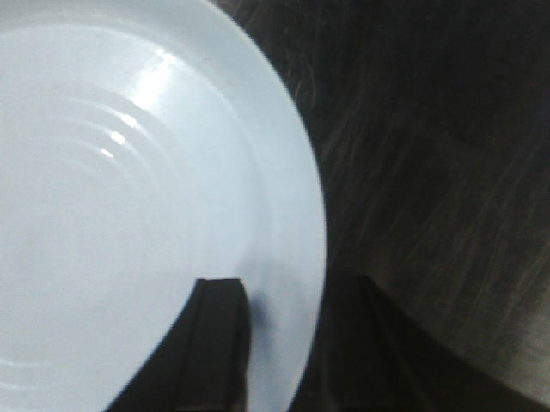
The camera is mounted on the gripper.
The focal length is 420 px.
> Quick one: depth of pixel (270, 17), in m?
0.171
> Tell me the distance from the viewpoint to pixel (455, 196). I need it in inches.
6.1
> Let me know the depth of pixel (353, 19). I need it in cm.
16.9
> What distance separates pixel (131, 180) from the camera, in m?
0.166
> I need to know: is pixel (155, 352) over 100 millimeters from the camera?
No
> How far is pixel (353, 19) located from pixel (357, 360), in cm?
13.6
